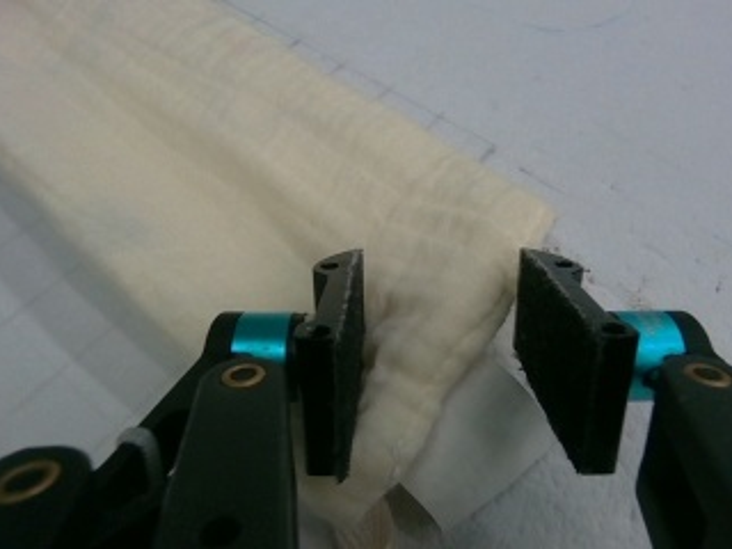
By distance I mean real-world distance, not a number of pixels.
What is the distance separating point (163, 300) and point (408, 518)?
64 millimetres

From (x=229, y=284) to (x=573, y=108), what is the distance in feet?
0.397

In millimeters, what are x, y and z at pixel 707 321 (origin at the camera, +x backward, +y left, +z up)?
(-117, -84, -12)

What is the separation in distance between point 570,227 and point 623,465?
61mm

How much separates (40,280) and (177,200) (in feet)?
0.126

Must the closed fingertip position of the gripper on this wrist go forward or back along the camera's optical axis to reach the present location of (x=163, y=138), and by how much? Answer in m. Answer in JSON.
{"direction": "forward", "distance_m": 0.023}

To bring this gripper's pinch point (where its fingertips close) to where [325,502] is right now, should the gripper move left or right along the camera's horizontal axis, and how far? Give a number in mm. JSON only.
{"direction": "left", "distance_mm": 21}

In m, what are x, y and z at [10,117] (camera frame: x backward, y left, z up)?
(-0.147, 0.102, 0.045)

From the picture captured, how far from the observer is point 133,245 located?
111 millimetres

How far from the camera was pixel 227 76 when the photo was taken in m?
0.148

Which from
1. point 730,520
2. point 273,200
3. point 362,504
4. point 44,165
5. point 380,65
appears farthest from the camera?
point 380,65

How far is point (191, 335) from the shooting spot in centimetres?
10.0

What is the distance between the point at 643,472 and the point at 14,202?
6.08 inches

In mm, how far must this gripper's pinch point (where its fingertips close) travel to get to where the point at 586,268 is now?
45

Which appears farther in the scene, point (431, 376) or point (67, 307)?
point (67, 307)

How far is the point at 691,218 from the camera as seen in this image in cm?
13.3

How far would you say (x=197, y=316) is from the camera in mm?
101

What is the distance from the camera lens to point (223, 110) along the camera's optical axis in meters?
0.137

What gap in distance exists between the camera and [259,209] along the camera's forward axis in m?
0.117

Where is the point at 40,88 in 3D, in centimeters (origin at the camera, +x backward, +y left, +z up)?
(-15.3, 9.7, 5.6)

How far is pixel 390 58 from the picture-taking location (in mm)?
167

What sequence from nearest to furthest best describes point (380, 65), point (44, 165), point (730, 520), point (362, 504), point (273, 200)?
point (730, 520) < point (362, 504) < point (273, 200) < point (44, 165) < point (380, 65)

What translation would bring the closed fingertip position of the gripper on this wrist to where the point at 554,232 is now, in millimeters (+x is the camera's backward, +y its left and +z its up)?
(-18, -36, 18)

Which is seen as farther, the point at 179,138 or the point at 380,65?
the point at 380,65

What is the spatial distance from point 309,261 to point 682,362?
0.071 m

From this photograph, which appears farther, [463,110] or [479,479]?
[463,110]

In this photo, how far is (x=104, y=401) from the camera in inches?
4.23
